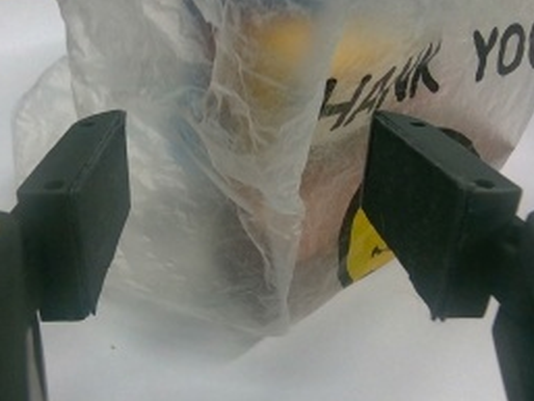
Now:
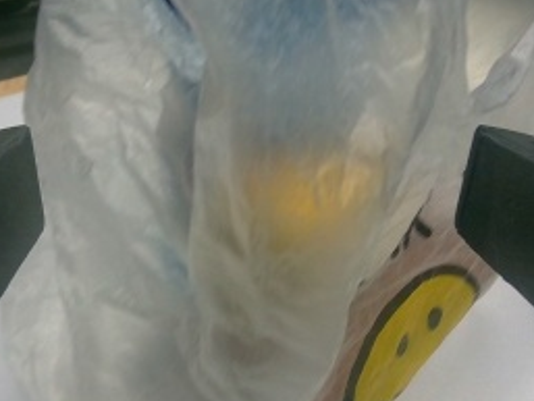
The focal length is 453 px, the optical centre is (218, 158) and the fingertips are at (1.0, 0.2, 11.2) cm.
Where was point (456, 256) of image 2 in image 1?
[460, 125]
